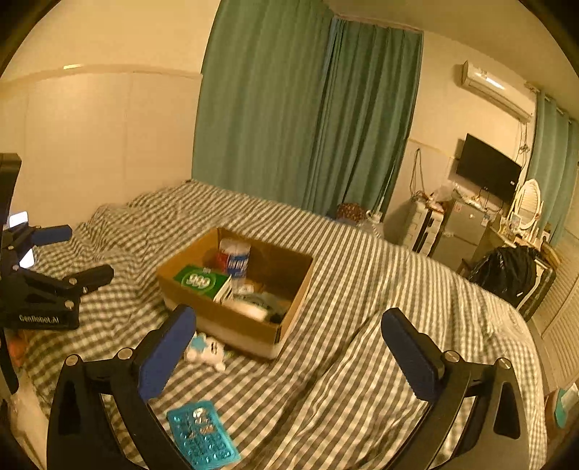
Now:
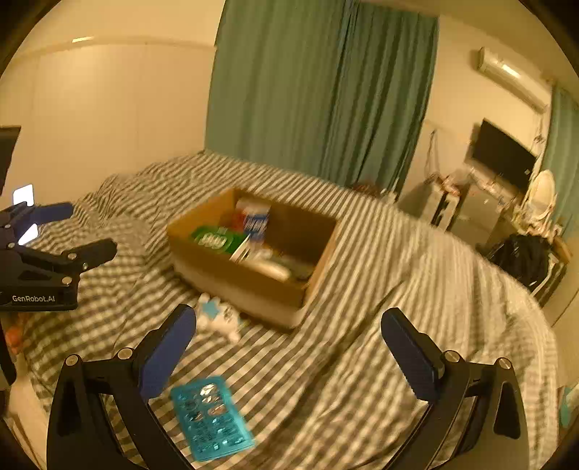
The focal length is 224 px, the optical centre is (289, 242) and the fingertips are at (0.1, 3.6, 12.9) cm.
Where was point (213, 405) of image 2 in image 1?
[204, 425]
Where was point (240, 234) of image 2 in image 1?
[222, 275]
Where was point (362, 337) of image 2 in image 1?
[335, 365]
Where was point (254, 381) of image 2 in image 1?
[239, 405]
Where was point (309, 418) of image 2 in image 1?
[288, 436]
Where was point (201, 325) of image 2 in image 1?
[191, 357]
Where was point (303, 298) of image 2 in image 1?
[277, 336]
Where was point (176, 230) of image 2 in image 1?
[164, 272]
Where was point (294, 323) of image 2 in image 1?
[272, 355]
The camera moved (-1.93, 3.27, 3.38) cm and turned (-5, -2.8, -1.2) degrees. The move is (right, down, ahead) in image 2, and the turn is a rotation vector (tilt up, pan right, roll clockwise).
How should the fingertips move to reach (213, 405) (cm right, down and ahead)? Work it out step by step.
Same point in image 1: (204, 425)
Lens distortion: too large to triangulate
Depth by eye ≈ 18.7 cm
Right of the camera ≈ -8.3 cm
Down from the camera ≈ 17.9 cm
Offset = (right, down, depth) - fingertips = (-8.3, 17.9, 18.7) - (0.1, 3.6, 12.9) = (-8.4, 14.3, 5.8) cm
Would closing now pinch that exact spot? no
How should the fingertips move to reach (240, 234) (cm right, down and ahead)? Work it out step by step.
Same point in image 1: (222, 275)
Lens distortion: small
Without the rotation = (222, 275) rotated by (5, 2.8, 1.2) degrees = (234, 254)
Parallax in y = 254 - 234 = 20 px
Pixels from centre = 254 - 242 = 12 px
Depth = (focal length * move down - pixels from centre * move ahead) / parallax = (224 * 3.27 - 12 * 3.38) / 20 = (732.48 - 40.56) / 20 = 691.92 / 20 = 34.6 cm
Right of the camera ≈ -7.7 cm
Down from the camera ≈ -1.3 cm
Offset = (right, down, depth) - fingertips = (-7.7, -1.3, 34.6) - (0.1, 3.6, 12.9) = (-7.8, -4.9, 21.7) cm
Would closing now pinch that exact spot? no
